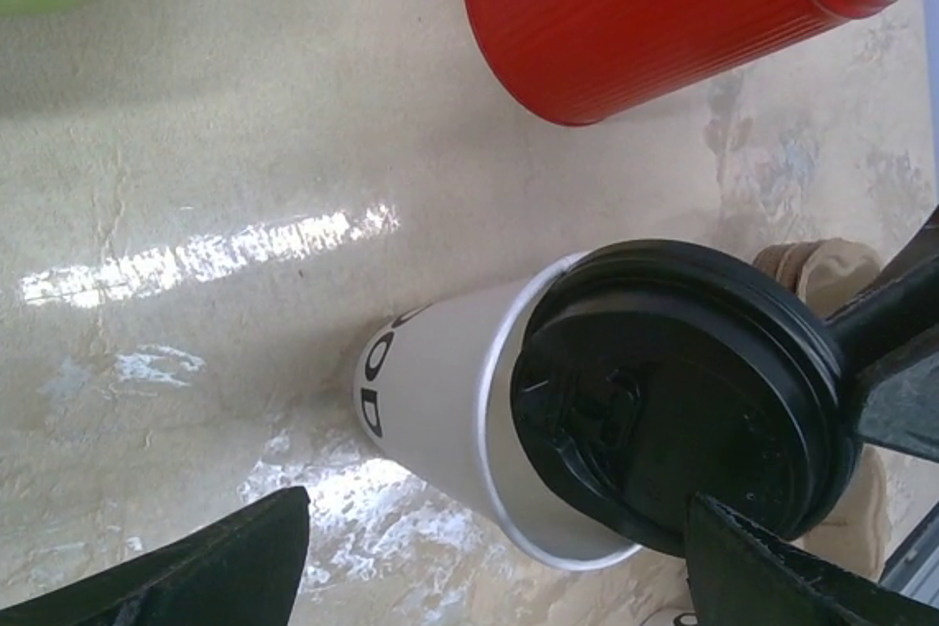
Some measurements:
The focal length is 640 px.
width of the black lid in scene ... 8.1 cm
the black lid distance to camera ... 14.1 cm
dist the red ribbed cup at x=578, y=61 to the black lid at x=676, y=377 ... 16.8 cm
